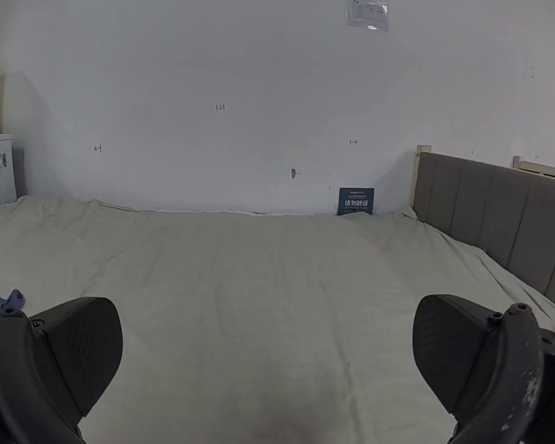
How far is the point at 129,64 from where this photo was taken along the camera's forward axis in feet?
3.096

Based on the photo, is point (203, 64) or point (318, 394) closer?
point (318, 394)

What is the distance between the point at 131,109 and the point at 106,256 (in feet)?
2.453

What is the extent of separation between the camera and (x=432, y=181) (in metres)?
0.966

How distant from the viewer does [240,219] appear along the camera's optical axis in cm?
105.1

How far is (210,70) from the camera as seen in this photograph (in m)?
0.985

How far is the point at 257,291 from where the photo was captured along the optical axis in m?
0.593

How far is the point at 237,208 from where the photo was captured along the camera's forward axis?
3.926ft

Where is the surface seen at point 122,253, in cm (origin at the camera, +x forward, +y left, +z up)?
(68.1, 44.3, -10.6)

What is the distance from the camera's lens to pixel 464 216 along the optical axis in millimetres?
757

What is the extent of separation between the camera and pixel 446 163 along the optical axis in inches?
34.07

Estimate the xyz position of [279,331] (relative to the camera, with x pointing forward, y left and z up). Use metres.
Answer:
(0.478, -0.004, -0.207)

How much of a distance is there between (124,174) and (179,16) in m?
0.803

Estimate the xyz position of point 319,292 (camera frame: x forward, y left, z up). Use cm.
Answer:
(59.9, -9.7, -16.4)

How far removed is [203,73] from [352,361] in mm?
1148

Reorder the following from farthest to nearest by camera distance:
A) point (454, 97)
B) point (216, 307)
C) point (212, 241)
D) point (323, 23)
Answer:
point (454, 97) > point (323, 23) > point (212, 241) > point (216, 307)

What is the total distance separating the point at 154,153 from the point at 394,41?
1.262 meters

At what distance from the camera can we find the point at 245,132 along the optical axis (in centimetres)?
108.7

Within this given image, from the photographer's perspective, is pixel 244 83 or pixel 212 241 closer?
pixel 212 241

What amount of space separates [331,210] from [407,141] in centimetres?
50.4

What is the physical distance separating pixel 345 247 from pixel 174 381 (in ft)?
2.073

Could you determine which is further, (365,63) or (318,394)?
(365,63)

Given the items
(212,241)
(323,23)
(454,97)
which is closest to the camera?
(212,241)
